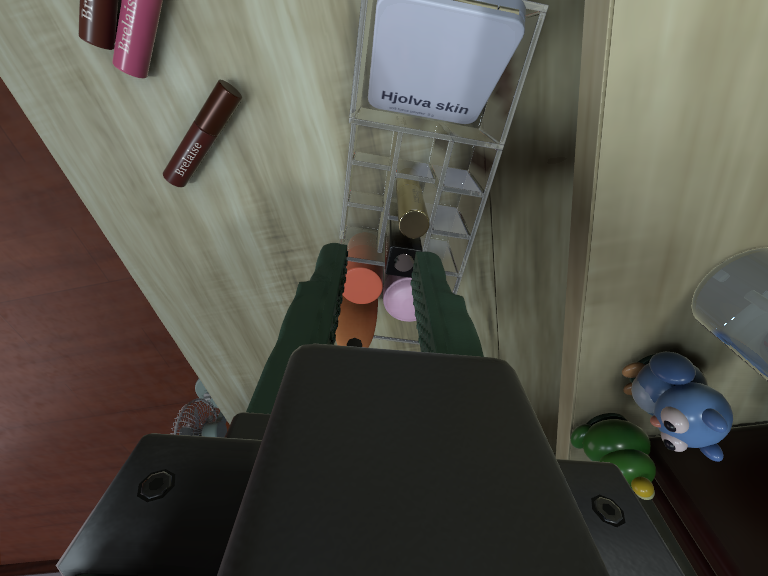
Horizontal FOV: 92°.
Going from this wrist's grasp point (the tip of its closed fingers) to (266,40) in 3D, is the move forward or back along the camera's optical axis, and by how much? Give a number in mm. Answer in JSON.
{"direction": "forward", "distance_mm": 59}

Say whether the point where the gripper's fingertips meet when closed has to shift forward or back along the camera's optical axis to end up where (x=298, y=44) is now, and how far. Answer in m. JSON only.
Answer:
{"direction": "forward", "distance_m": 0.060}

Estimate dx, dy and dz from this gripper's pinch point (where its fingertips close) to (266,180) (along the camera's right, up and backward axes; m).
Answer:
(-0.085, 0.069, -0.104)

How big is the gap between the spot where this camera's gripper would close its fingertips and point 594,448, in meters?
0.131

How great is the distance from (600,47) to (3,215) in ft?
5.034

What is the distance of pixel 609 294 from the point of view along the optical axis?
144 mm

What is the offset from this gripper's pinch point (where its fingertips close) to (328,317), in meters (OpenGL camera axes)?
(-0.015, -0.020, 0.056)

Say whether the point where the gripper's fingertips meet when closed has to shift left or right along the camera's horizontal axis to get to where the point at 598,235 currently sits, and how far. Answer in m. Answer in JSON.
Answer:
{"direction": "right", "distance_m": 0.077}

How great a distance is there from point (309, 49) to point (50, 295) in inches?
57.87

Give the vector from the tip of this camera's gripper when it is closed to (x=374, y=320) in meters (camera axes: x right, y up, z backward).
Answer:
(-0.005, -0.035, -0.110)

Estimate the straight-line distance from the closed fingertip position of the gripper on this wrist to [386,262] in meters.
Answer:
0.058

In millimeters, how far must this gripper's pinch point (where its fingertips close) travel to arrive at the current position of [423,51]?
113

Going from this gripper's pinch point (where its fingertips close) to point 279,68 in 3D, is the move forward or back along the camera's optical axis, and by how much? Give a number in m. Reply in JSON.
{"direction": "forward", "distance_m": 0.067}

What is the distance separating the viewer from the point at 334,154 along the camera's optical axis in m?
0.263

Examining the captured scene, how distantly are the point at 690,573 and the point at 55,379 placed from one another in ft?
6.289

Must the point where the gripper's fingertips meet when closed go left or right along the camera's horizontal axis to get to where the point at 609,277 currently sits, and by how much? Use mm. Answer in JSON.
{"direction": "right", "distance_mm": 87}

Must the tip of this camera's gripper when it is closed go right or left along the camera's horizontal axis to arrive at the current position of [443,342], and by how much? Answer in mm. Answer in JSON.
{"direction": "right", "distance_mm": 19}

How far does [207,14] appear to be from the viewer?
0.723 ft

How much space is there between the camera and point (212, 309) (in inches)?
13.19

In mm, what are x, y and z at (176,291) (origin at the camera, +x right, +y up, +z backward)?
(-182, -3, -325)
